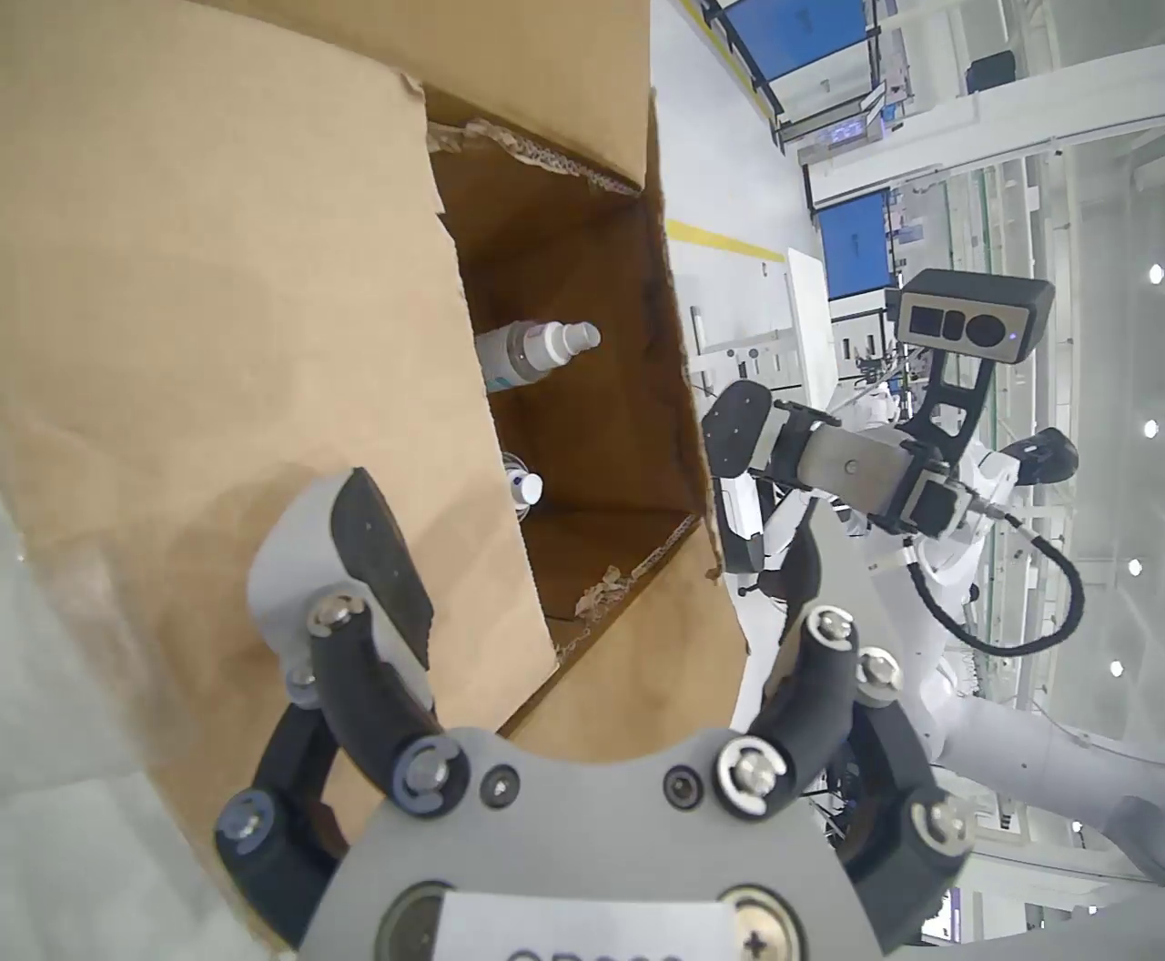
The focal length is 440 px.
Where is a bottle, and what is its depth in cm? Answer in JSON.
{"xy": [515, 355], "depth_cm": 26.9}
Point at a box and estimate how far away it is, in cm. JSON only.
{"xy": [257, 265], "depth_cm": 10.0}
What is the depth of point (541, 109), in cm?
18.8
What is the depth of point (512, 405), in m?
0.40
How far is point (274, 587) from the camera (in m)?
0.07
